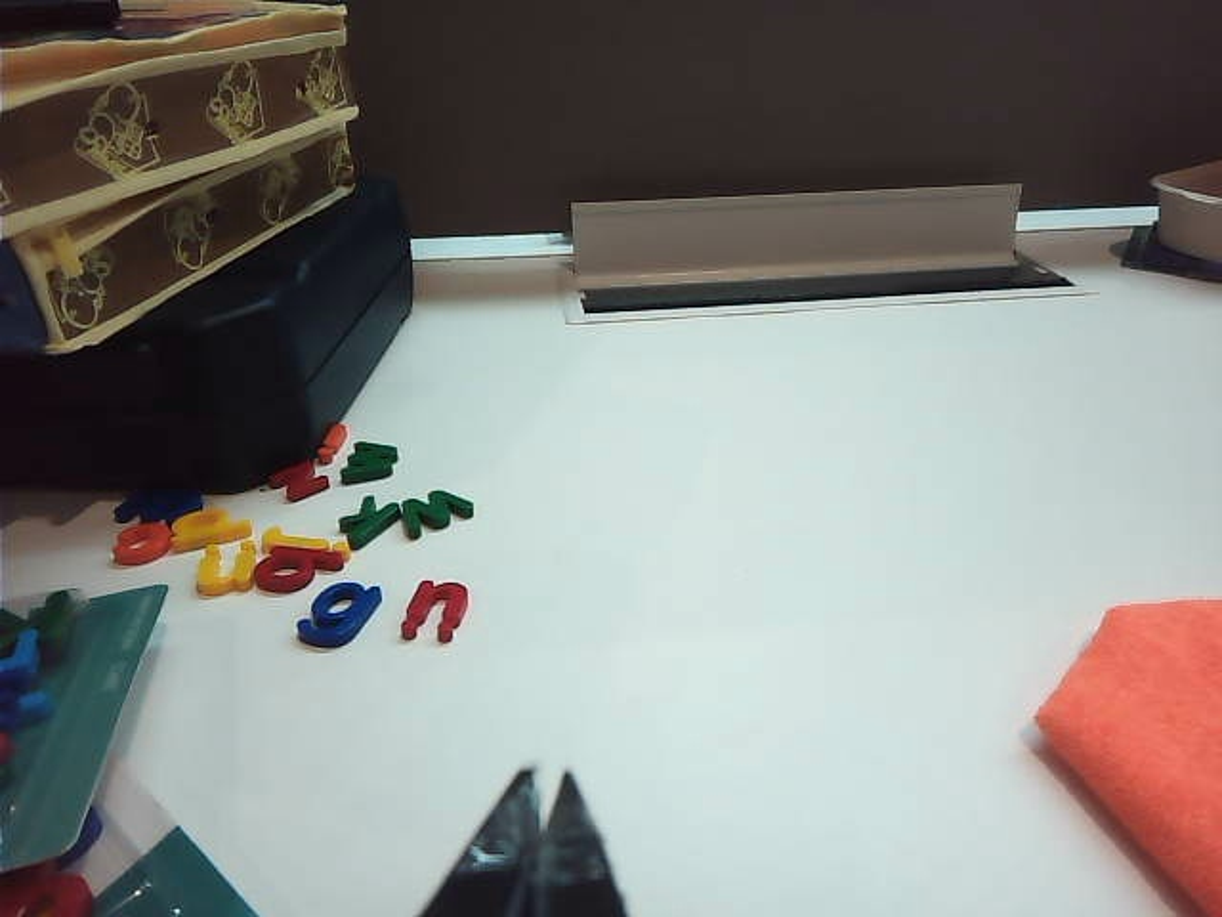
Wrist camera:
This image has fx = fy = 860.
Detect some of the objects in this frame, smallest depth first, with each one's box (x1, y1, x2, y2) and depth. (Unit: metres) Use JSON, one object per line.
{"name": "green card package", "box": [0, 586, 166, 871], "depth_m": 0.244}
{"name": "red cloth", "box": [1037, 600, 1222, 917], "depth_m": 0.274}
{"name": "blue plastic letter", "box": [296, 583, 382, 648], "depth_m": 0.332}
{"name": "brown patterned fabric box", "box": [0, 23, 357, 239], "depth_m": 0.332}
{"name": "red plastic letter", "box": [401, 581, 468, 644], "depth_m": 0.345}
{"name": "brown patterned fabric box", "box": [11, 128, 355, 352], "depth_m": 0.358}
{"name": "red plastic letter", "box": [254, 546, 344, 594], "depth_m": 0.368}
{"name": "red plastic letter", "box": [113, 522, 172, 565], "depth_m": 0.385}
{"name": "black case", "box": [0, 180, 412, 493], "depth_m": 0.395}
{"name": "red plastic letter", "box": [269, 460, 330, 502], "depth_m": 0.421}
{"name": "red plastic letter", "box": [317, 422, 348, 464], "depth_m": 0.458}

